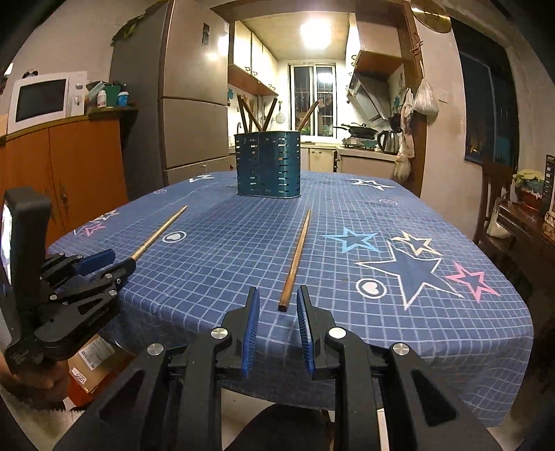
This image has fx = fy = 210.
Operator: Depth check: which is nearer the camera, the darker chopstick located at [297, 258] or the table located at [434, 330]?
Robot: the table
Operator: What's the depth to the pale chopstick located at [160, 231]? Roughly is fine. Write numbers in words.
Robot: twenty-nine centimetres
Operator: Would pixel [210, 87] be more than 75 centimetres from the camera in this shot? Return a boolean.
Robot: true
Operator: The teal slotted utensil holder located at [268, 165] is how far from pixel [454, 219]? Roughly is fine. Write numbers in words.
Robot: one hundred fifty-five centimetres
